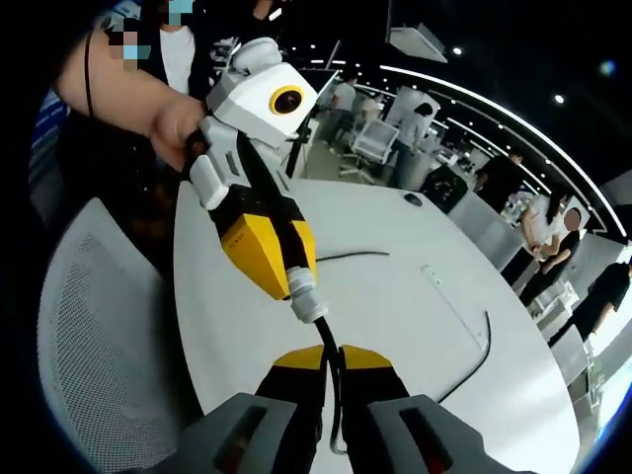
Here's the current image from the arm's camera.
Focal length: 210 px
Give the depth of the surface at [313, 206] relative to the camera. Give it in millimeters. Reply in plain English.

Looking through the camera, the surface at [313, 206] is about 576 mm away.

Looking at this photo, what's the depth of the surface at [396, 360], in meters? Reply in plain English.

The depth of the surface at [396, 360] is 0.310 m.

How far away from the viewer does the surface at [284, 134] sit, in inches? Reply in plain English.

In this image, the depth of the surface at [284, 134] is roughly 6.2 in.

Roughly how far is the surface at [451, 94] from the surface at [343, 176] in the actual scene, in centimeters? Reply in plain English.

The vector from the surface at [451, 94] to the surface at [343, 176] has a length of 360.1 cm.

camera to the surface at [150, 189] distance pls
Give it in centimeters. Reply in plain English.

In this image, the depth of the surface at [150, 189] is roughly 58.4 cm.

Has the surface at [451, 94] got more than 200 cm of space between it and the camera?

Yes

